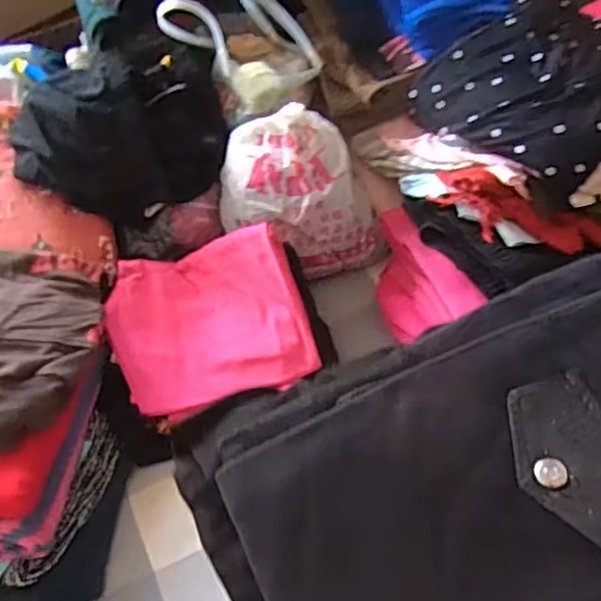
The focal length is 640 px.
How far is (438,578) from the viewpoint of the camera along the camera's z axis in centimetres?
28.9

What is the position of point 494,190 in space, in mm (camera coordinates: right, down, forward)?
(218, -124, 719)

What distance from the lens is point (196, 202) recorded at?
0.904 m

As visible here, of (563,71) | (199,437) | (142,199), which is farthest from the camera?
(142,199)

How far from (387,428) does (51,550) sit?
0.497 metres

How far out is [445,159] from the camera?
78.2 cm

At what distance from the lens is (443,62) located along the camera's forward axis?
2.588 feet

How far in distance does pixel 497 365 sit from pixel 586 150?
43.6cm

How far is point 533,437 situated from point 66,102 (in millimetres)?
746

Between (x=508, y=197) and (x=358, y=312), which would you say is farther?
(x=358, y=312)

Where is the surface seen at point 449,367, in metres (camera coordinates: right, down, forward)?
(0.078, 0.035, 0.336)

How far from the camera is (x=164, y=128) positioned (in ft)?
2.847

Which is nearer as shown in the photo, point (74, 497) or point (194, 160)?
point (74, 497)

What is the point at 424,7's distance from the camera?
0.854 meters

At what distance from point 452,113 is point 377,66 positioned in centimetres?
19.8

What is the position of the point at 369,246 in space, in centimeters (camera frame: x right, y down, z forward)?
(9.7, -7.5, 89.9)

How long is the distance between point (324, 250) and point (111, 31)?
44.0cm

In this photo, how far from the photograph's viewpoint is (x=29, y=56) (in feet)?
3.747

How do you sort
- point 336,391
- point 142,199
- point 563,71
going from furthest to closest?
point 142,199, point 563,71, point 336,391

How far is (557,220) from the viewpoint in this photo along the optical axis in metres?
0.720

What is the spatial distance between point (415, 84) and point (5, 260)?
544 millimetres

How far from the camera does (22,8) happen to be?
1.260 meters

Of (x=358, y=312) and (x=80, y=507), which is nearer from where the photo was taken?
(x=80, y=507)
